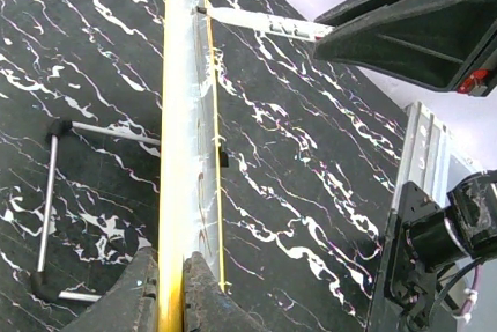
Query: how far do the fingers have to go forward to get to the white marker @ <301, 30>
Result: Approx. 177 mm
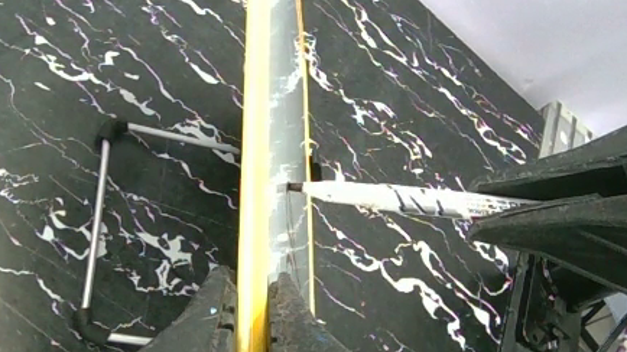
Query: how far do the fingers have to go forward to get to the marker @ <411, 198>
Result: Approx. 71 mm
